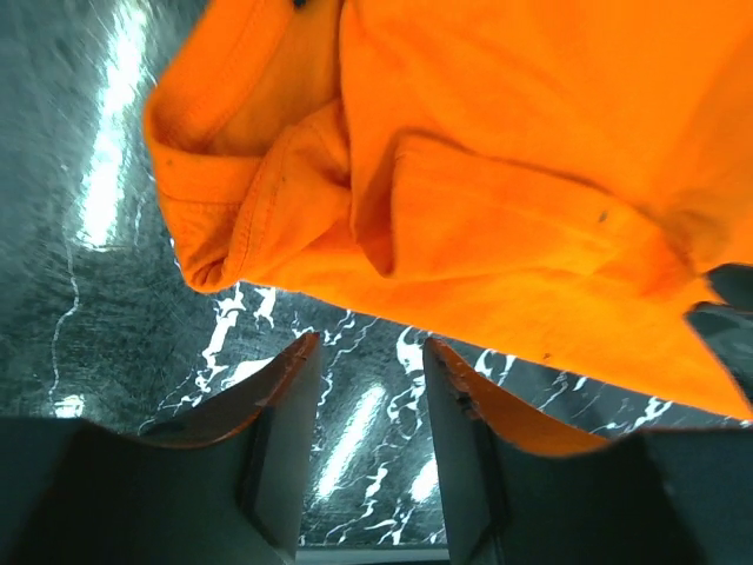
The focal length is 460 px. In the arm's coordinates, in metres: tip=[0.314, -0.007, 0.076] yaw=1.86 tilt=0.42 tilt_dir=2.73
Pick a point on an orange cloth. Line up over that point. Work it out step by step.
Orange cloth: at (515, 177)
Where the gripper would land: (339, 270)
Offset right in the image ~ 0.069 m
Offset up in the image ~ 0.038 m
Image right, in the arm's axes = (cos(yaw), sin(yaw)) = (cos(1.86), sin(1.86)) = (-0.285, 0.958)
Image up, in the arm's axes = (-sin(yaw), cos(yaw)) = (-0.958, -0.285)
Move = offset right * image right + offset up * image up = 0.069 * (-0.285, 0.958) + 0.038 * (-0.958, -0.285) = (-0.056, 0.055) m
New position = tip + move = (0.314, -0.007) + (-0.056, 0.055) = (0.258, 0.048) m
Distance to move = sqrt((-0.056)**2 + 0.055**2) = 0.078 m
Lined up before the move (within 0.02 m)? 0.078 >= 0.02, so no
